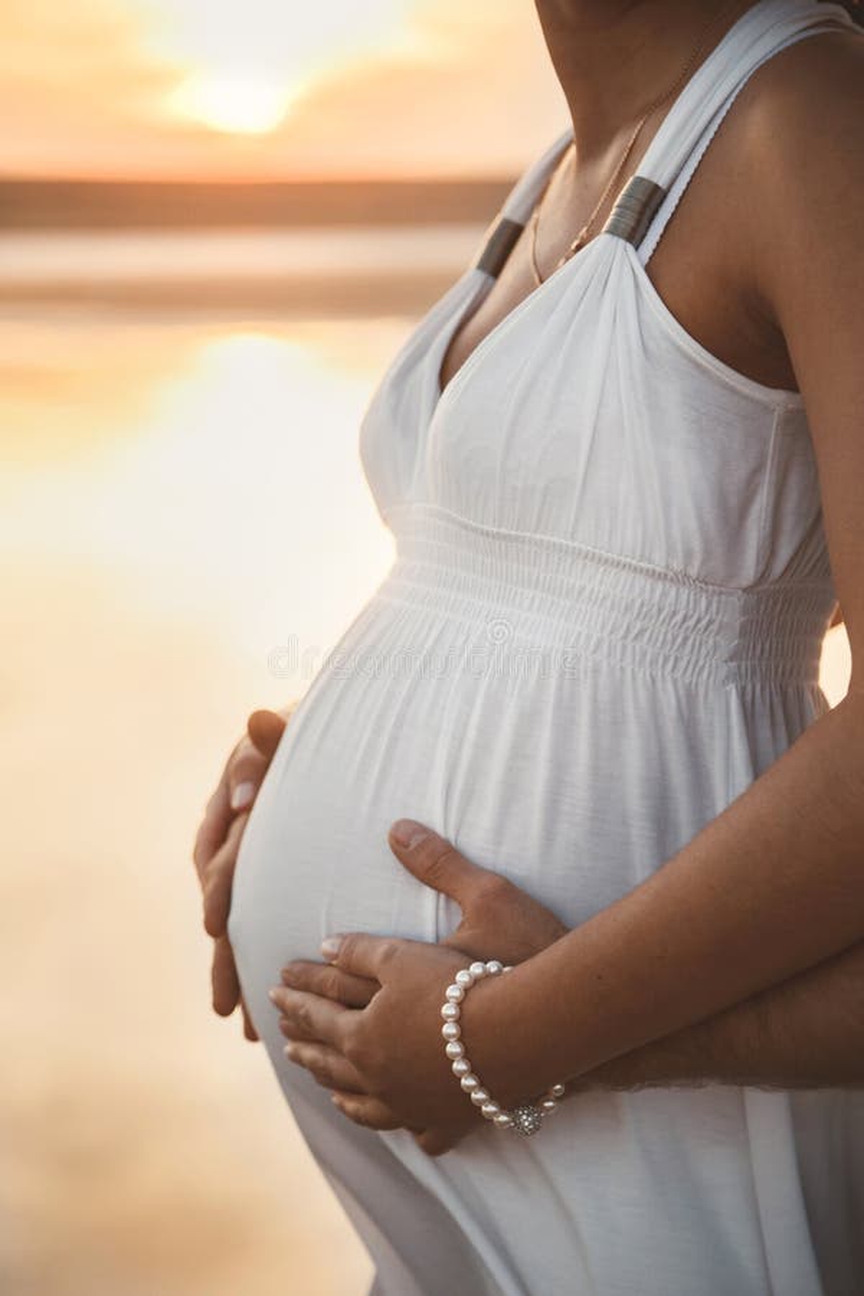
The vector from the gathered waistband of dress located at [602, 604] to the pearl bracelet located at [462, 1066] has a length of 20 centimetres.
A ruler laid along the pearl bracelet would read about 6 centimetres.
